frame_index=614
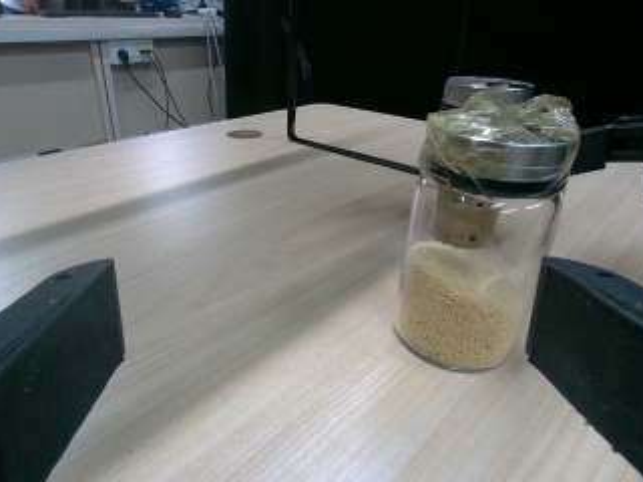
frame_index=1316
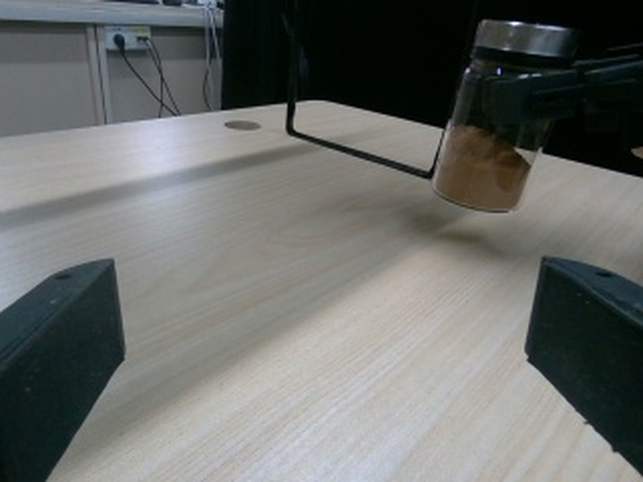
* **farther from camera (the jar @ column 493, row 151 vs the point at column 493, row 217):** point at column 493, row 217
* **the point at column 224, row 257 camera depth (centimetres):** 26.6
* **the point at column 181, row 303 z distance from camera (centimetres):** 21.9
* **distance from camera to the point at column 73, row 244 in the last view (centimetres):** 25.9
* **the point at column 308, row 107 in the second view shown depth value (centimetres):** 69.8
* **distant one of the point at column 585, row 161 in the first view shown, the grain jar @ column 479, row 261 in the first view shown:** point at column 585, row 161 in the first view shown
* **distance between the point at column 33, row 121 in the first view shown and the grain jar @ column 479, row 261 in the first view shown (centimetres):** 166.5
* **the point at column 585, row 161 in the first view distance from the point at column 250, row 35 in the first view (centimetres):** 146.6
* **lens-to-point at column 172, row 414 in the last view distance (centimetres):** 16.0
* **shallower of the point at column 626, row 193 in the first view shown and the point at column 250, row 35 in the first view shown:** point at column 626, row 193 in the first view shown
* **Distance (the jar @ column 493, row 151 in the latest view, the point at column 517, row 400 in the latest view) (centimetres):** 14.5
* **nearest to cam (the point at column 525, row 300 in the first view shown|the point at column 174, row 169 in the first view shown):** point at column 525, row 300 in the first view shown
